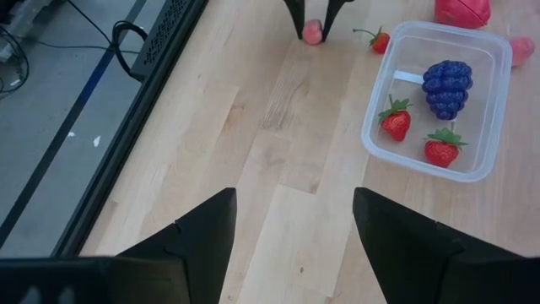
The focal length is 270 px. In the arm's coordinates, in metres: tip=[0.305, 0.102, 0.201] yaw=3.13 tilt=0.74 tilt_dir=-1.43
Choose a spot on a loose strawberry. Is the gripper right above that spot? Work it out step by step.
Loose strawberry: pixel (380, 39)
Spot straight below the gripper: (308, 243)
Offset right in the picture ≈ 0.108 m
Offset up in the picture ≈ 0.251 m
Picture right, in the arm's axes = (cos(yaw), sin(yaw)) = (cos(3.13), sin(3.13)) = (-1.000, 0.012)
Picture up, in the arm's axes = (-sin(yaw), cos(yaw)) = (-0.012, -1.000)
Move = offset right × picture right + offset up × picture up = 0.108 × (-1.000, 0.012) + 0.251 × (-0.012, -1.000) = (-0.111, -0.250) m
New position = tip + move = (0.305, 0.102) + (-0.111, -0.250) = (0.194, -0.148) m
Length of the move = √((-0.111)² + (-0.250)²) = 0.274 m
Lined up (within 0.02 m)? 0.274 ≥ 0.02, so no
